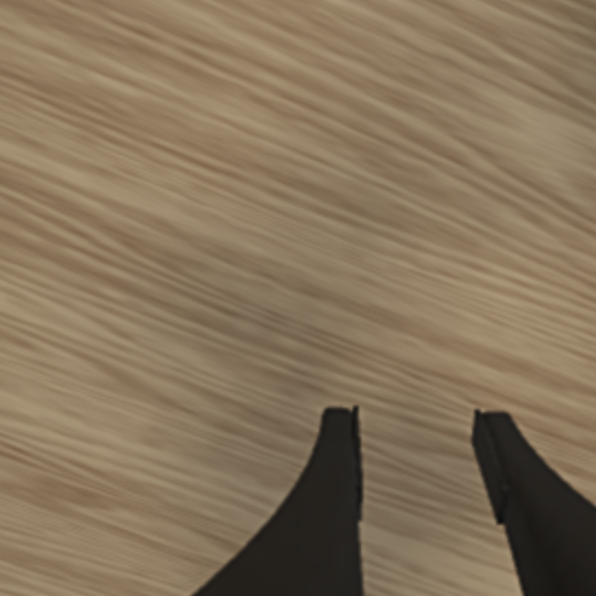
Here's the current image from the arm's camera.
Question: Estimate depth: the spot at x=448, y=417. (Unit: cm)
Answer: 19.8 cm

Question: Checking: how far is the spot at x=479, y=315 from my camera right now in cm?
Answer: 18.1 cm

Question: For this image, is the spot at x=127, y=309 less than 8 cm away from the camera? Reply YES or NO.
Answer: NO

